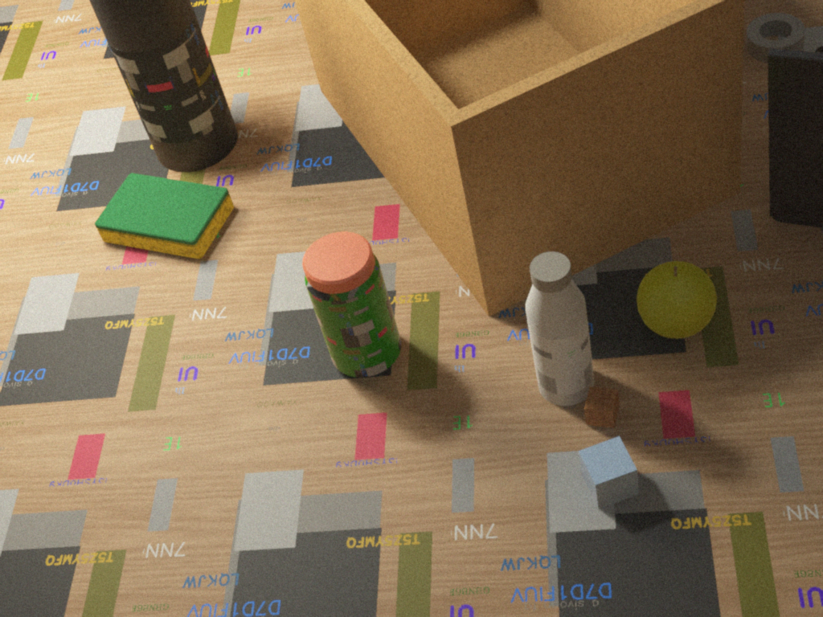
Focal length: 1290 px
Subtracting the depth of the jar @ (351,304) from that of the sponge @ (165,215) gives 0.218 meters.
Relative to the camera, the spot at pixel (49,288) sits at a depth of 1.248 meters.
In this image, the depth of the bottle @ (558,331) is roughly 0.980 meters.
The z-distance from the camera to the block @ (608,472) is 0.963 meters.
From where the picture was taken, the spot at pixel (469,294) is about 1.148 meters away.
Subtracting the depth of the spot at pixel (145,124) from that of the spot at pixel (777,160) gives -0.235 meters.
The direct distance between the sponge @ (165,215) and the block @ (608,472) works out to 0.524 meters.
